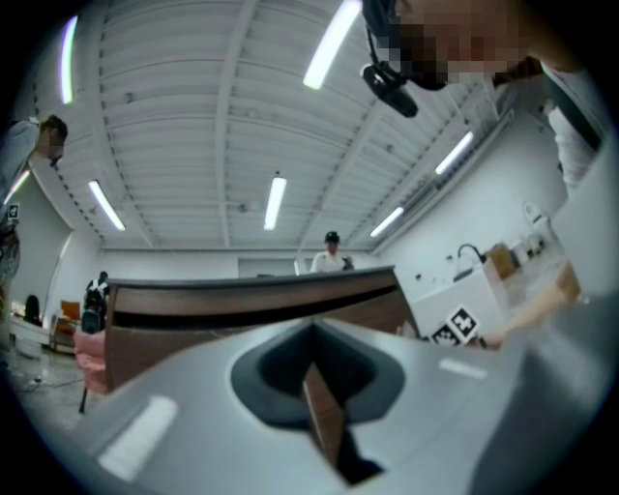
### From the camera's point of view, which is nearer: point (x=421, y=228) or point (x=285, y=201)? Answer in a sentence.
That would be point (x=285, y=201).

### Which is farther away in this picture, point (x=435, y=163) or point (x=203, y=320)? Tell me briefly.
Point (x=435, y=163), by depth.

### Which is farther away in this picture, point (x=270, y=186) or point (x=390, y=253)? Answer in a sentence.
It would be point (x=390, y=253).

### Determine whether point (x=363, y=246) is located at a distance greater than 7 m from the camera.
No.

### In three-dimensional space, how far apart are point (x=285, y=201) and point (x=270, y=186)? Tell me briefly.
Around 0.48 m, point to point.

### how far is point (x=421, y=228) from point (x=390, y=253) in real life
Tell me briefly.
~1.41 m

